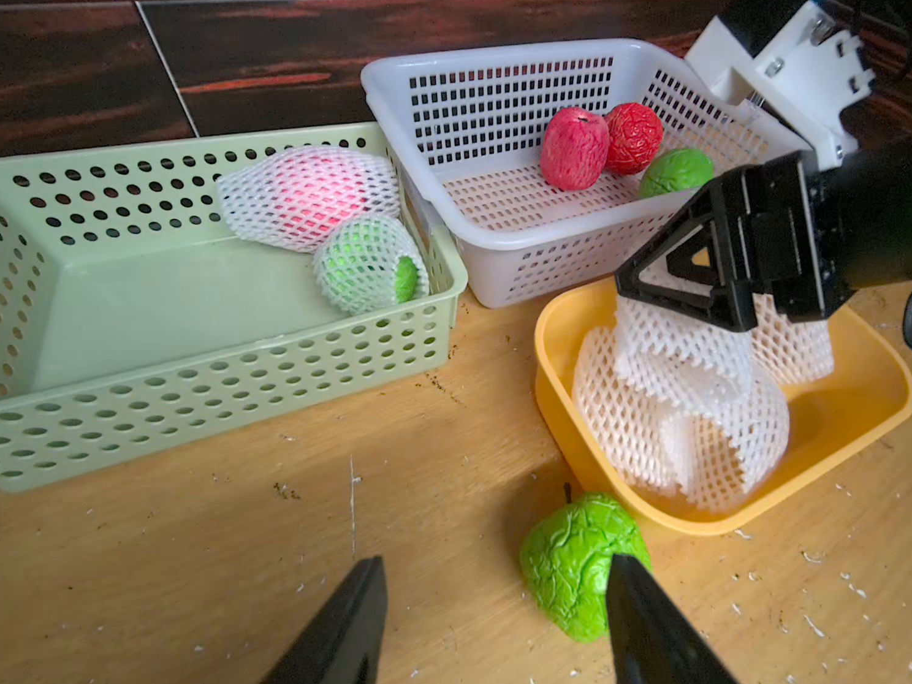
| measured fingertip distance to the green basket seen at <141, 412> | 23 cm |
| measured fingertip distance to the tray-side bare green apple seen at <568, 551> | 11 cm |
